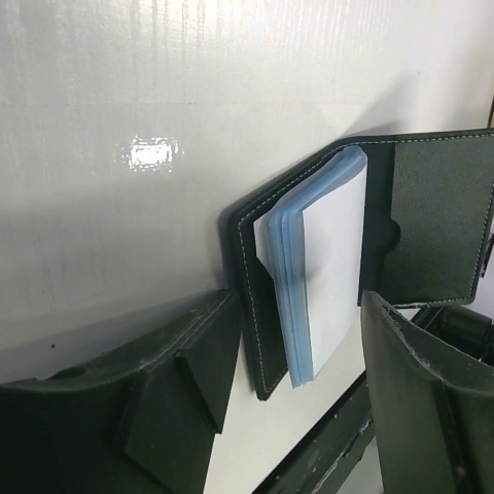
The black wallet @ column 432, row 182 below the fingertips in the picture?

No

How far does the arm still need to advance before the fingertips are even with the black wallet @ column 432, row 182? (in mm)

68 mm

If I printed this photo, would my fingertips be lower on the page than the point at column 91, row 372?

No

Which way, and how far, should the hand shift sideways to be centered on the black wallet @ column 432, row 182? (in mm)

Right 66 mm

